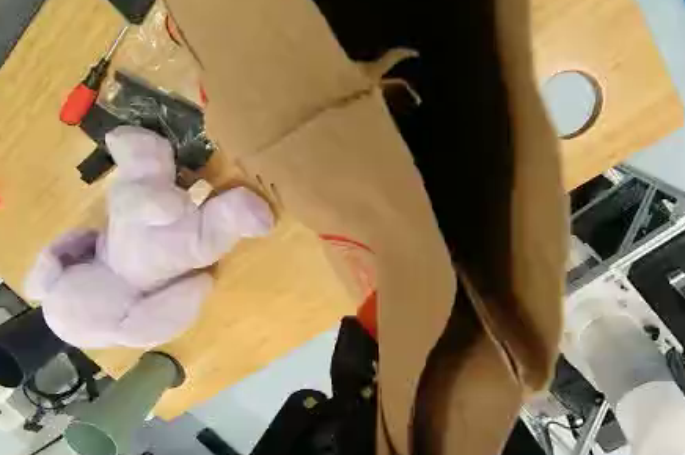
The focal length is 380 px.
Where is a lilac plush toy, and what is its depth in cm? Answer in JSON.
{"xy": [145, 243], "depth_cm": 47.0}
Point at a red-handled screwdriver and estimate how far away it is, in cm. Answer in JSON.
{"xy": [79, 101], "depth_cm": 50.0}
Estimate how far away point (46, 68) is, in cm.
50.9
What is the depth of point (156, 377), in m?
0.67
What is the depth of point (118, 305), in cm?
47.4
